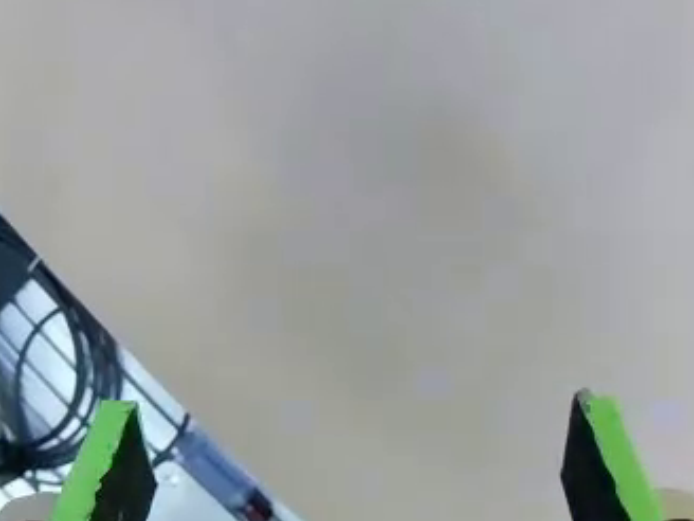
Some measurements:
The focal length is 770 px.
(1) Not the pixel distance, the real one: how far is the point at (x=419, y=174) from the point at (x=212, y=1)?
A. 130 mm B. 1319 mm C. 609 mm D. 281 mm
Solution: A
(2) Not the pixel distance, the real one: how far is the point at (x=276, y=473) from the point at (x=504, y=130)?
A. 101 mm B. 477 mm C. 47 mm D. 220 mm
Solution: D
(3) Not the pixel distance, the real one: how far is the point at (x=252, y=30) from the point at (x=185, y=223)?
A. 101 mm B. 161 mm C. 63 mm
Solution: A
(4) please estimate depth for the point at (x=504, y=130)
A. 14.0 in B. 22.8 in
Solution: A
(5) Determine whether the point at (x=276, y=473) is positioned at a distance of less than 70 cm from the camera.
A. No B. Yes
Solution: B
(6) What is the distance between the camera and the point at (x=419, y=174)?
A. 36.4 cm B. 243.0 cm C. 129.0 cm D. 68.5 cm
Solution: A
